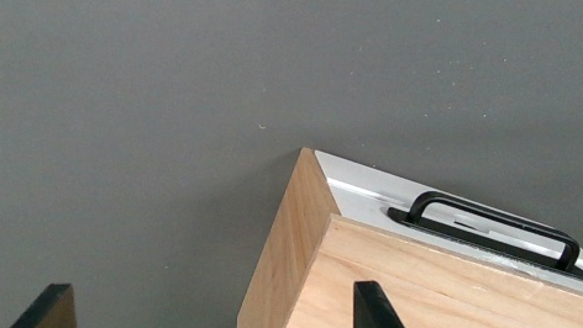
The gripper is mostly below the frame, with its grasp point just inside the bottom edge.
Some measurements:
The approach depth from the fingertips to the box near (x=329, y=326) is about 23 cm.
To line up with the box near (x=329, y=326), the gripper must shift right.
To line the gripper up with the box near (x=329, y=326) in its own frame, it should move 8 cm right and 12 cm down.
